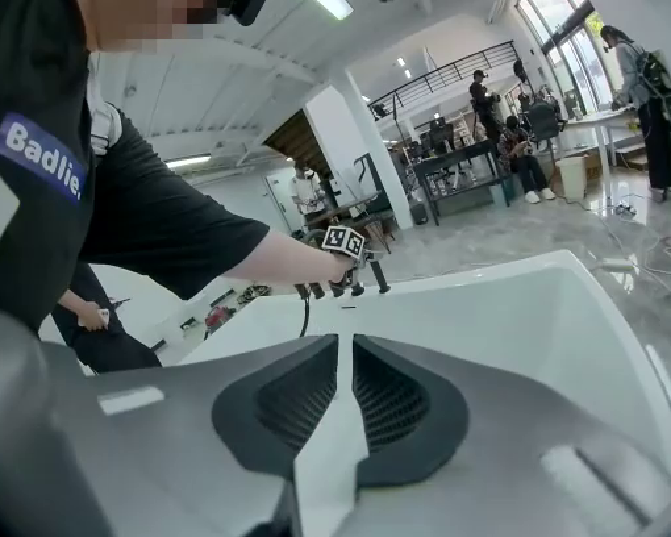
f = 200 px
### Under 0.18 m from the camera, the tub located at (520, 313)?
No

### Which is farther from the spot the photo was taken from, the spot at (245, 182) or the spot at (269, 138)?
The spot at (245, 182)

### How far is the tub located at (520, 313) located from the spot at (362, 129)?
~2.99 m

### How far is the spot at (263, 291) from me, looking through this camera?
~3.21 m

### From the camera's point of view, which is nearer: the spot at (362, 129) or the spot at (365, 157)?
The spot at (362, 129)

### need distance the spot at (245, 182) to the spot at (365, 157)
~3.00 m

### Compute the depth of the spot at (225, 107) in camera coordinates.
~2.19 m

### Length of the straight line joining the spot at (225, 107) and the spot at (351, 252)?
~3.36 m

